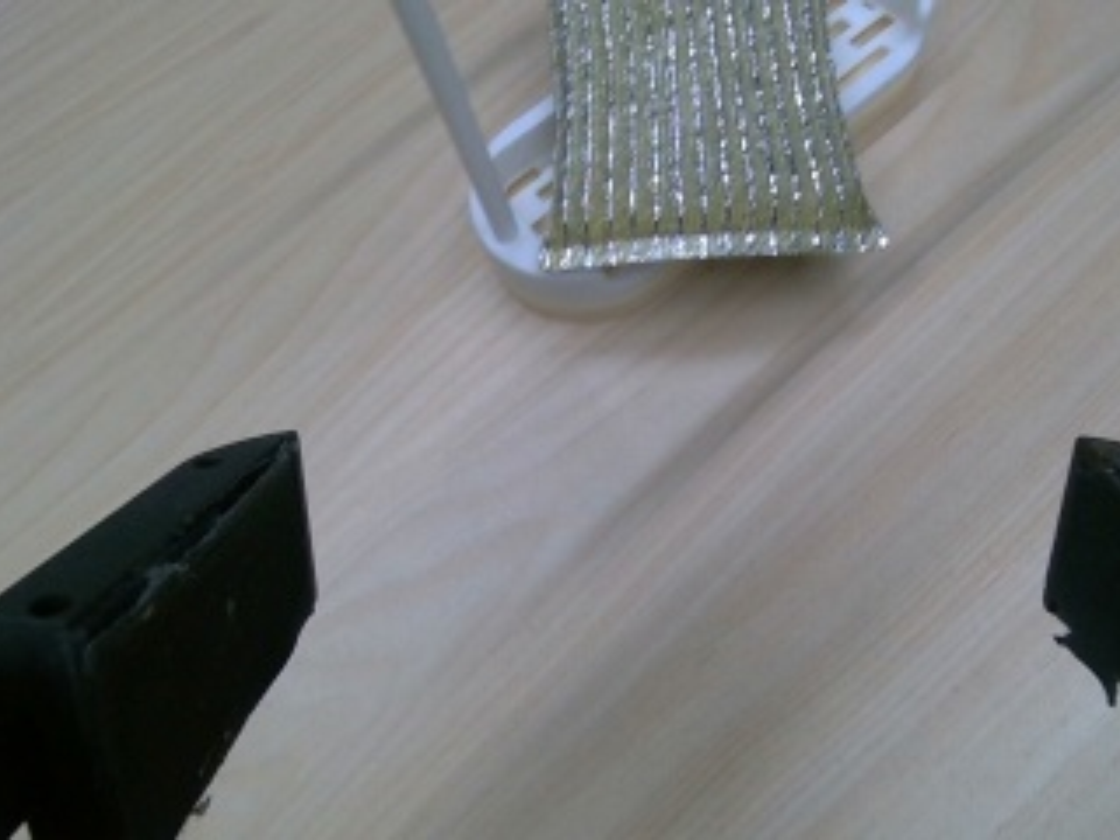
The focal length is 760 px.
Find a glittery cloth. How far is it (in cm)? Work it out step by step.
Position in the image: (705, 166)
Endpoints: (558, 134), (845, 134)
Span in pixels = 845 − 558 = 287 px
Physical span ≈ 8.6 cm
Depth = focal length × physical span / span in pixels = 760 × 8.6 / 287 = 22.8 cm
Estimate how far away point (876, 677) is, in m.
0.194
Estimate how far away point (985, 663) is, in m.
0.191
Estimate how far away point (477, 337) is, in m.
0.244
